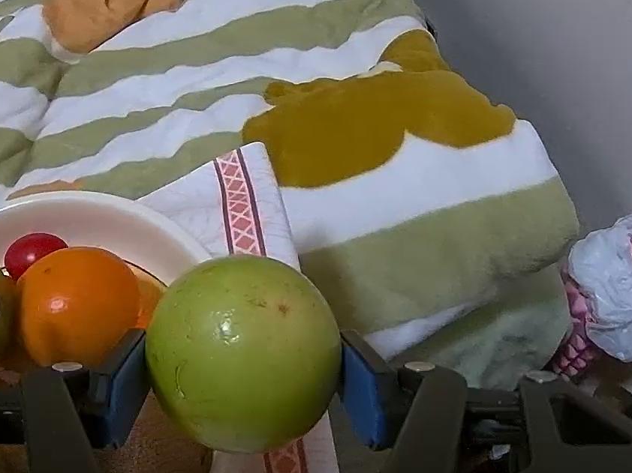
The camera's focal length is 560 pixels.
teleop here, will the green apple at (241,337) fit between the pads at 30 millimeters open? No
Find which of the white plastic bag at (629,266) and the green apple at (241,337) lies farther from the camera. The white plastic bag
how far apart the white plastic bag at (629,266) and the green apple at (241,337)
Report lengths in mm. 571 millimeters
